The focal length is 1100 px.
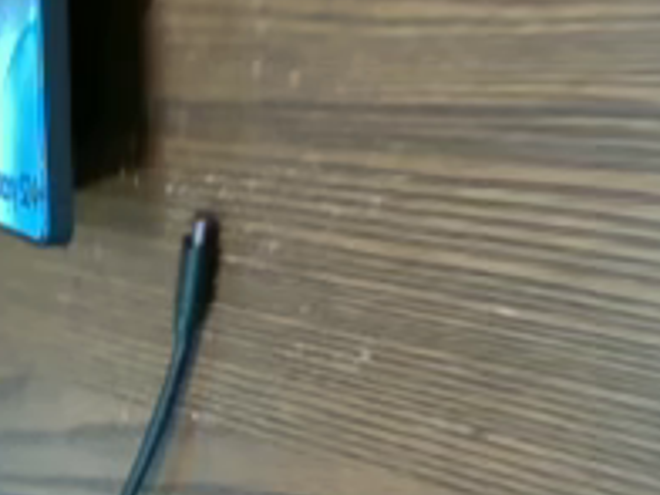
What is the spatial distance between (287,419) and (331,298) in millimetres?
38

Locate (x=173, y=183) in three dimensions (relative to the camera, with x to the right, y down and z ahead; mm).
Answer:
(-43, -17, 309)

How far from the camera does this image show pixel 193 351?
1.023 feet

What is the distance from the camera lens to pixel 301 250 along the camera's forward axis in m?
0.280

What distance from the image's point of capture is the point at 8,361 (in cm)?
37.5

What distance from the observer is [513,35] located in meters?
0.233

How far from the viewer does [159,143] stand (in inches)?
12.23

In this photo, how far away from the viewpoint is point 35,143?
29.1 centimetres

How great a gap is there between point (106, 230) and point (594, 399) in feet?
0.541

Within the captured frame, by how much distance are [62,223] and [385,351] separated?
0.095 metres

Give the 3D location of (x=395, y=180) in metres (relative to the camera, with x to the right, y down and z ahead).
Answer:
(0.016, -0.015, 0.257)

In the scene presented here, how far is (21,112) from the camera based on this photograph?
0.960ft

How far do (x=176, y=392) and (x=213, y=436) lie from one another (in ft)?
0.059

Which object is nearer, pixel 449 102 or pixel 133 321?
pixel 449 102

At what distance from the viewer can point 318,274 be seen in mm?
277

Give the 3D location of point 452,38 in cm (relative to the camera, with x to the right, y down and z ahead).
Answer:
(2.7, -4.5, 24.3)

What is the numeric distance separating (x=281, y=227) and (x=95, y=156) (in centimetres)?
7.8

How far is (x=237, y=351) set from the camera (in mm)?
300

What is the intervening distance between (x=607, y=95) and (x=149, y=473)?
0.186 meters
